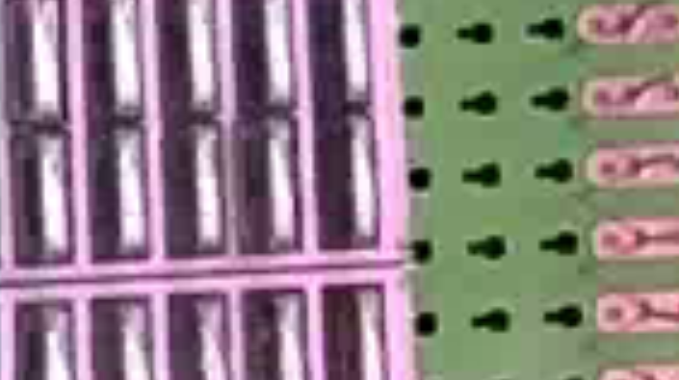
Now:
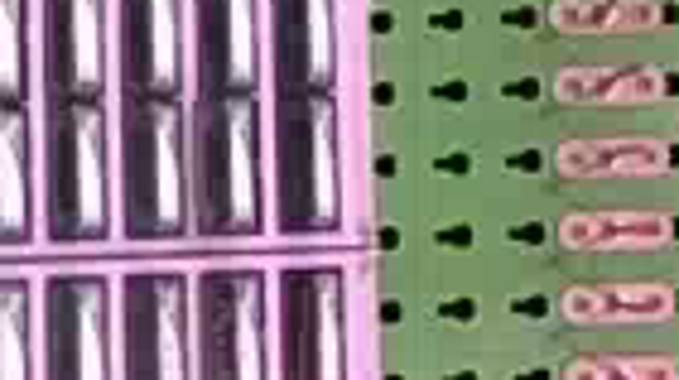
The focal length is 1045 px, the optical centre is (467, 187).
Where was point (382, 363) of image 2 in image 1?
[419, 376]
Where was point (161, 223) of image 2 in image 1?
[202, 242]
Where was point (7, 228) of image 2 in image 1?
[51, 249]
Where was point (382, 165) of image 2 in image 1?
[416, 180]
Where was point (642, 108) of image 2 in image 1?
[671, 116]
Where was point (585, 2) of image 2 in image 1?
[611, 12]
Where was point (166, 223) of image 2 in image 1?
[207, 242]
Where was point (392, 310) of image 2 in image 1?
[428, 323]
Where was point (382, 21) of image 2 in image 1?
[412, 36]
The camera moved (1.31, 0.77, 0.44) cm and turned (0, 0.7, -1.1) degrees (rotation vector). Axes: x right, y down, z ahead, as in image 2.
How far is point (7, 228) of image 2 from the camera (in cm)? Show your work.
Match in image 1: (51, 249)
Lens distortion: small
Without the rotation = (51, 249) rotated by (0, -0.7, 1.1) degrees = (35, 241)
Shift in x = 35 - 7 = 28 px
Pixels from centre = 35 - 467 = -432 px
Depth = (focal length · move right - pixels from centre · move ahead) / shift = (1045 · 1.31 - (-432) · 0.44) / 28 = (1368.95 - (-190.08)) / 28 = 1559.03 / 28 = 55.7 cm
